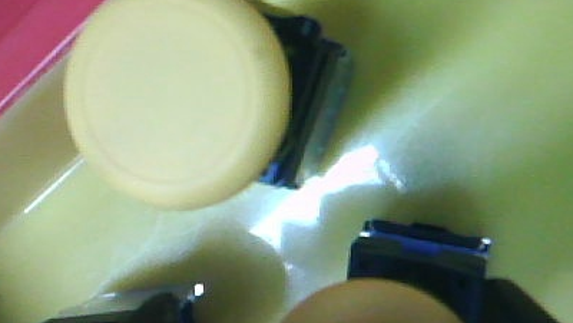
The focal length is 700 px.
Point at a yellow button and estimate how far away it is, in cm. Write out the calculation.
Position in the image: (176, 82)
Edges: (71, 58), (286, 130)
Size in the image = √((286 − 71)² + (130 − 58)²) = 227 px
Actual size ≈ 3.8 cm
Distance = focal length × actual size ÷ size in the image = 700 × 3.8 ÷ 227 = 11.7 cm
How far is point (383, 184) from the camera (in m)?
0.186
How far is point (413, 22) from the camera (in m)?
0.183
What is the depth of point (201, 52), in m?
0.114
